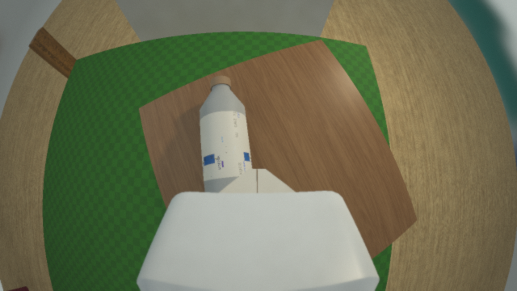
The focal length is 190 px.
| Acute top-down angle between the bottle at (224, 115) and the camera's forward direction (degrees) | 12 |
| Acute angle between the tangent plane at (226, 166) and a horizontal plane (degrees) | 6 |
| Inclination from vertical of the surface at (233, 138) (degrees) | 62 |
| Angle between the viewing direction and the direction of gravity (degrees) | 14 |
